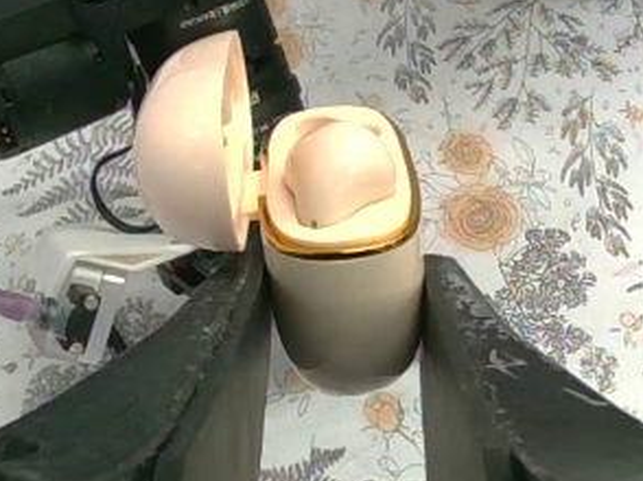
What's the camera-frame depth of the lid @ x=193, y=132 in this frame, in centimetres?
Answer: 11.8 centimetres
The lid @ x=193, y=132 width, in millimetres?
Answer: 16 millimetres
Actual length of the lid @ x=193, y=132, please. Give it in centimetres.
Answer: 2.7 centimetres
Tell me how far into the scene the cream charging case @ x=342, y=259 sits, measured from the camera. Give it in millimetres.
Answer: 122 millimetres
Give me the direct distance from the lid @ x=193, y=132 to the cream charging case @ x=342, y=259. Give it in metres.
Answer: 0.025 metres
